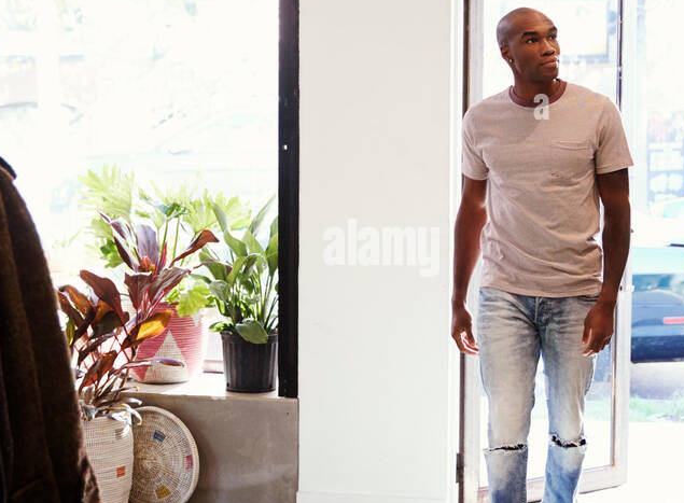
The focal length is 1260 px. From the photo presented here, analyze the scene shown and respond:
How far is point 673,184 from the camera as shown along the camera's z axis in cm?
630

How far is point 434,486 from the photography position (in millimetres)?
4394

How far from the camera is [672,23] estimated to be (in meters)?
5.45

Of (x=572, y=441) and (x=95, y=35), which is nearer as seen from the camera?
(x=572, y=441)

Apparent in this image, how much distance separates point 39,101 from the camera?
514 centimetres

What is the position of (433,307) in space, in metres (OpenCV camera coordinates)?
(0.32, 0.20, 4.38)

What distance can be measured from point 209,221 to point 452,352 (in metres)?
1.08

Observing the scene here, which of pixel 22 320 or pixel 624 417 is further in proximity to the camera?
pixel 624 417

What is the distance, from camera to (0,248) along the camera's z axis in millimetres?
2152

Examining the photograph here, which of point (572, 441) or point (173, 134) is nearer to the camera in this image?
point (572, 441)

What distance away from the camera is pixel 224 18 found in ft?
16.0

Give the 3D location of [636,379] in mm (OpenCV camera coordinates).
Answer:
(1534, 668, 6497)

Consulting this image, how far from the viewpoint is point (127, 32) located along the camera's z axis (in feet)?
16.5

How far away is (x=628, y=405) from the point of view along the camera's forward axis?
187 inches

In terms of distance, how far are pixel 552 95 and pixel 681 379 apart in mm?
3295

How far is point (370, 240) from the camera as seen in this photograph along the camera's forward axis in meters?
4.44

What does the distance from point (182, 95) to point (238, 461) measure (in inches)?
56.8

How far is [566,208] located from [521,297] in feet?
0.92

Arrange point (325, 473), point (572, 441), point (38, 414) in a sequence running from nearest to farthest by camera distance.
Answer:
point (38, 414), point (572, 441), point (325, 473)

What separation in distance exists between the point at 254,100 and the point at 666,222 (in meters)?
2.50

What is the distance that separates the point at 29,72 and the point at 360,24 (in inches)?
60.0

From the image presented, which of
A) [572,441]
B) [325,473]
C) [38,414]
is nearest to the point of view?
[38,414]

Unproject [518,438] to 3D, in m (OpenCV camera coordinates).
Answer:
(0.50, 0.53, 3.53)
